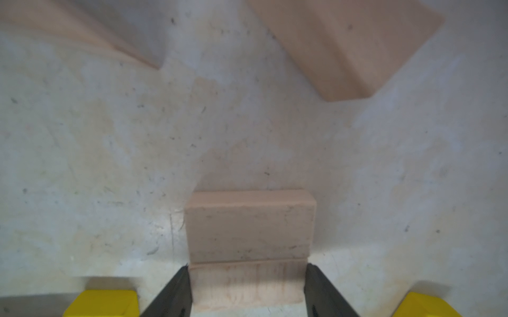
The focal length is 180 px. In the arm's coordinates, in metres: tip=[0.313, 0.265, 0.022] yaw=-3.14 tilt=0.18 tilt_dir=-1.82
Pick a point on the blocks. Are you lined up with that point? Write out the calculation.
Blocks: at (248, 227)
Going straight down, the gripper lands at: (251, 264)
Offset right in the picture ≈ -0.002 m
Offset up in the picture ≈ 0.025 m
Picture right, in the arm's axes = (cos(yaw), sin(yaw)) = (cos(-3.14), sin(-3.14)) = (-1.000, -0.002)
Picture up, in the arm's axes = (-sin(yaw), cos(yaw)) = (0.002, -1.000)
Move = offset right · picture right + offset up · picture up = -0.002 · (-1.000, -0.002) + 0.025 · (0.002, -1.000) = (0.002, -0.025) m
New position = tip + move = (0.313, 0.265) + (0.002, -0.025) = (0.315, 0.240) m
Length of the move = √(0.002² + (-0.025)²) = 0.025 m
Lined up (within 0.02 m)? 0.025 ≥ 0.02, so no
